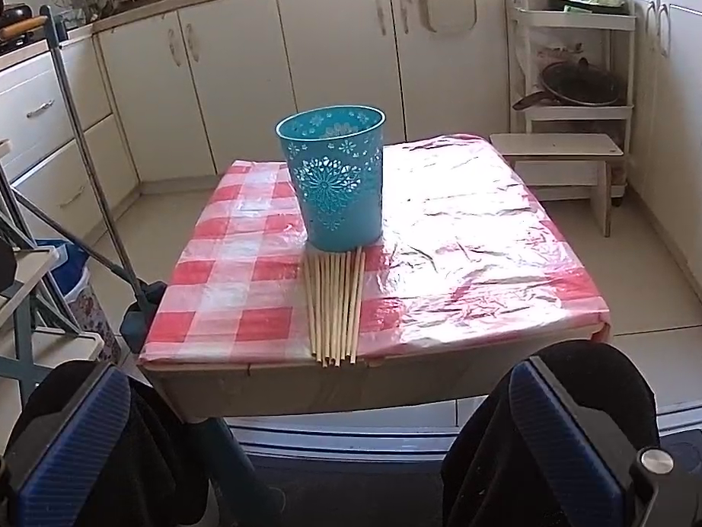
(1) Where is the red-and-white checked cloth at (470, 263) relative to the teal basket at (331, 146) in the image, left or right?
Solution: right
(2) Compared with the teal basket at (331, 146), is the red-and-white checked cloth at (470, 263) down or up in the picture?
Solution: down
(3) Is the teal basket at (331, 146) too wide for a 0.2m grip? Answer yes or no.
Solution: no
